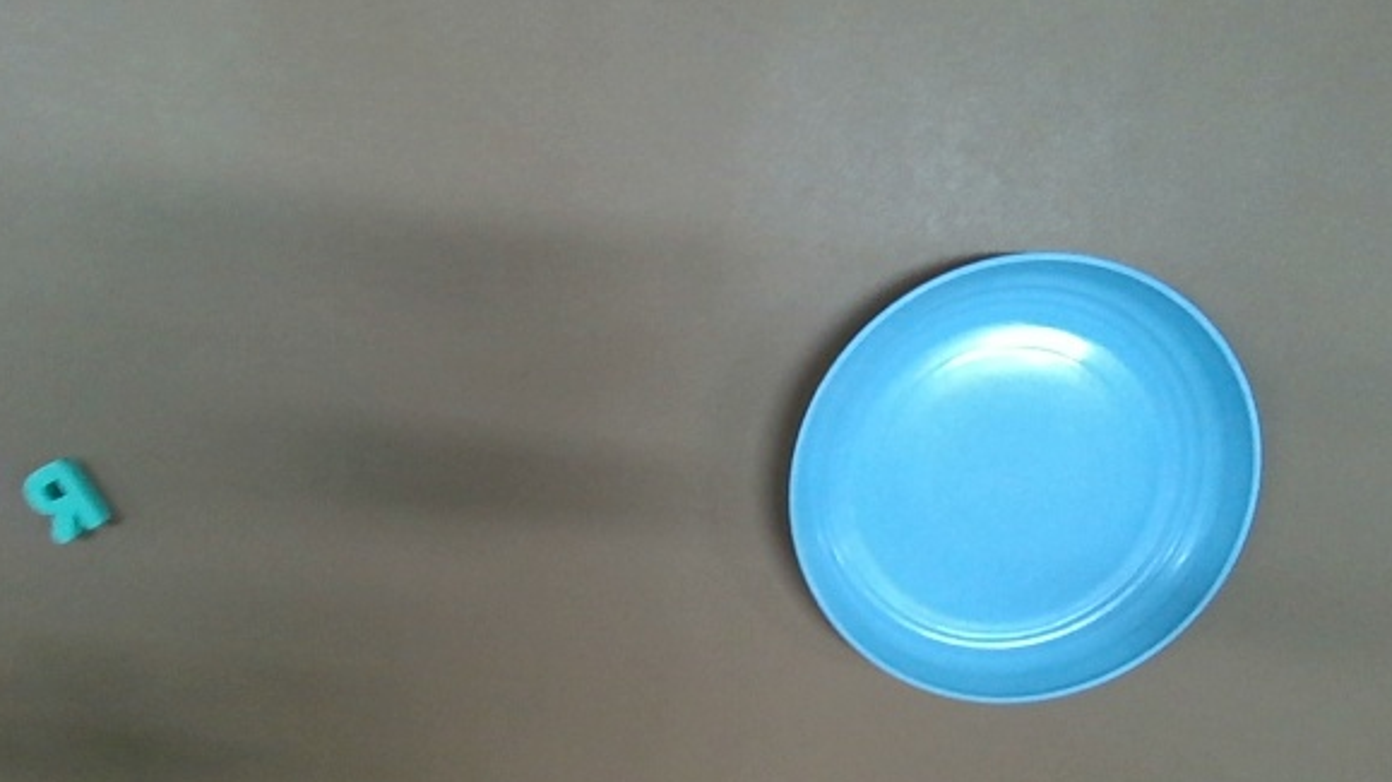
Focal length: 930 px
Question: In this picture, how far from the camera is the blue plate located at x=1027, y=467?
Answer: 409 millimeters

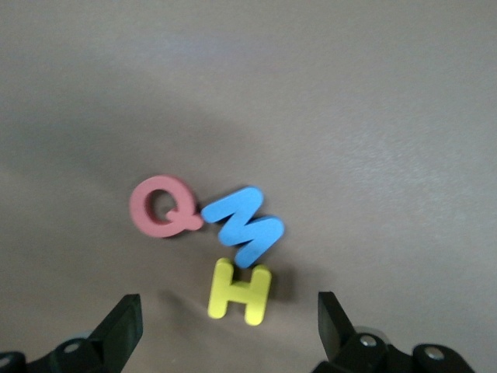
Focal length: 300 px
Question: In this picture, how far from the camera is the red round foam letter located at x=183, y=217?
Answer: 153 millimeters

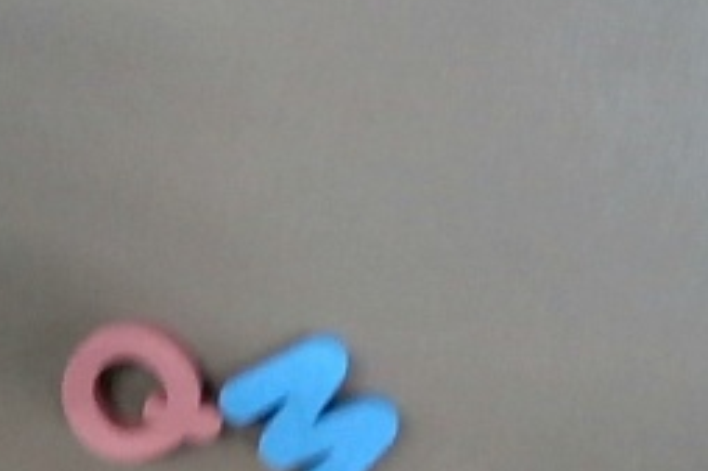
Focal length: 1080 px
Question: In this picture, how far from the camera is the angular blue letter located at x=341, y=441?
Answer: 255 millimeters

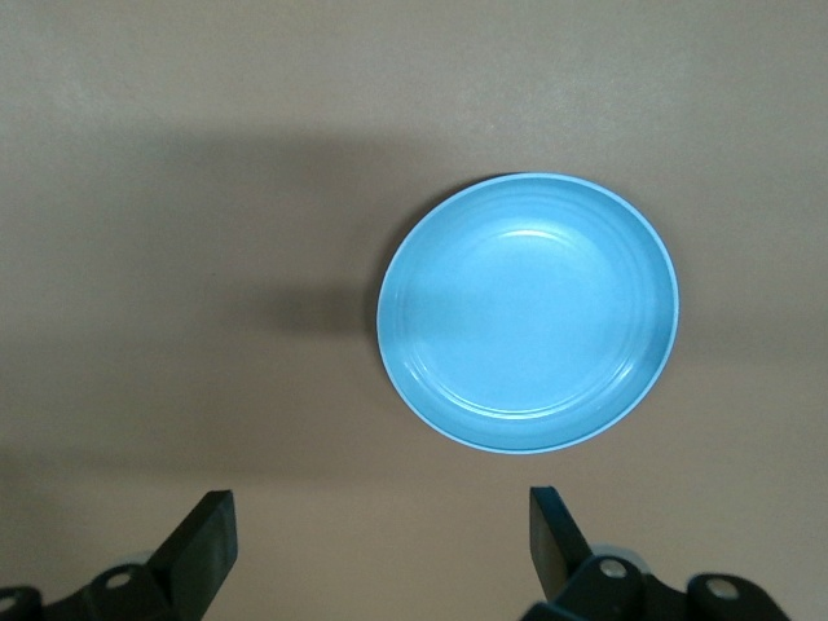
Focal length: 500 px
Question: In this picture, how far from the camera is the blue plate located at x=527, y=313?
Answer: 348 millimeters

